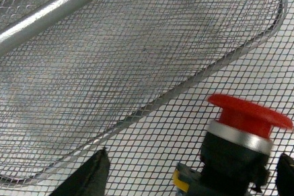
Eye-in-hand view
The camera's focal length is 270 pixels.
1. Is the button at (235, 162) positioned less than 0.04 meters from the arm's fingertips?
Yep
